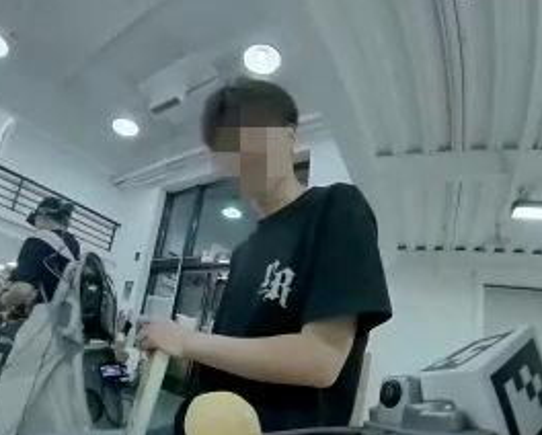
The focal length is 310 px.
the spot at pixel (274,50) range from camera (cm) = 442
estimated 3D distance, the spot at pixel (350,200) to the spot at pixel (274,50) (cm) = 442
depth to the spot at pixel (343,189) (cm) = 64
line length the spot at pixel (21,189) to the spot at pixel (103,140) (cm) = 211
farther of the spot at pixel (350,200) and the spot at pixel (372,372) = spot at pixel (372,372)
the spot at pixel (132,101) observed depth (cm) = 544
